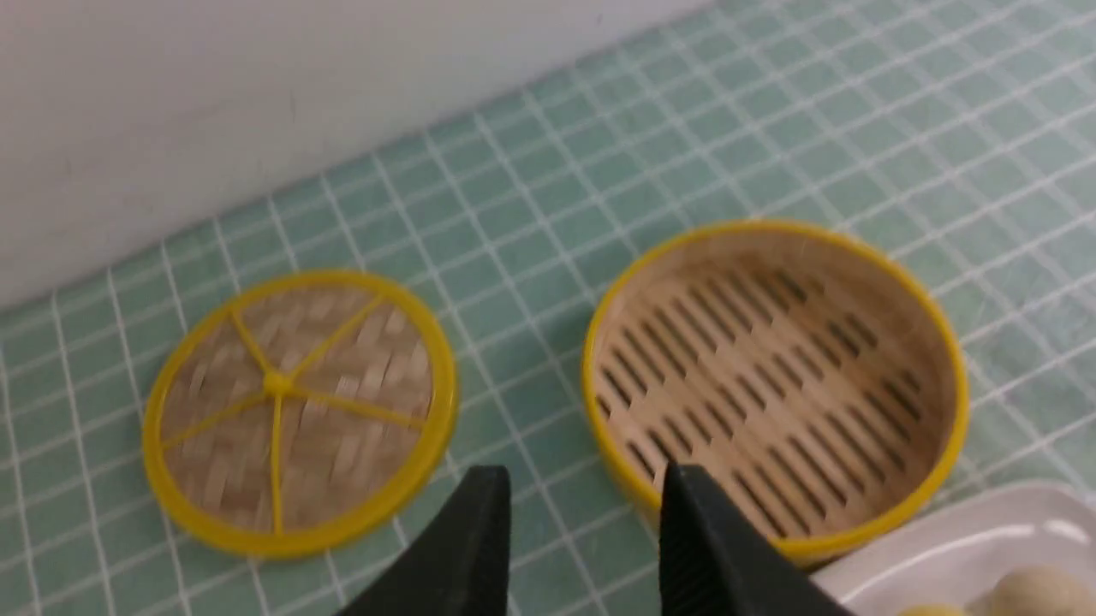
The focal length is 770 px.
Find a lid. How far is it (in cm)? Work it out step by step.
Location: (296, 411)
Endpoints: (146, 476), (451, 354)
Apparent size = √((451 − 146)² + (476 − 354)²) = 328 px
Actual size ≈ 22.2 cm
Distance from the camera = focal length × actual size / apparent size = 770 × 22.2 / 328 = 52.1 cm
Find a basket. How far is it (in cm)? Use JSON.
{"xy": [933, 342], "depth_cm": 46.5}
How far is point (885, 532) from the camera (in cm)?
45.2
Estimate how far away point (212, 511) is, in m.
0.514
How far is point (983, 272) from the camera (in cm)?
54.4
